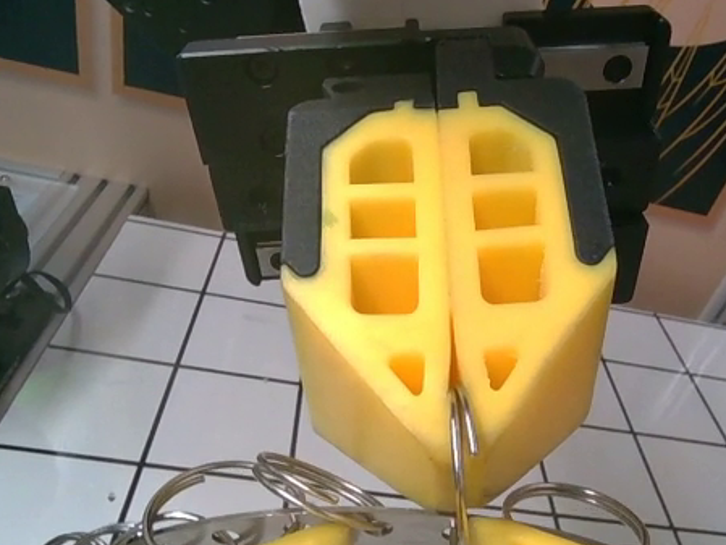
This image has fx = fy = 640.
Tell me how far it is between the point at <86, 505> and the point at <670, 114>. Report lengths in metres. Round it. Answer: About 0.65 meters.
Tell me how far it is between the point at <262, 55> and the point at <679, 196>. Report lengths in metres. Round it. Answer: About 0.70 meters.
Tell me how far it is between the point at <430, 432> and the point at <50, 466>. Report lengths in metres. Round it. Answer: About 0.41 meters.
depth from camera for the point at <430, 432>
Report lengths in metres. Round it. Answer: About 0.08 meters.
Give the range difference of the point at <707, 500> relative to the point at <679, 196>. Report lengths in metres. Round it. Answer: About -0.22 meters.
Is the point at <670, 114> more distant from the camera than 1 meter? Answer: Nope.
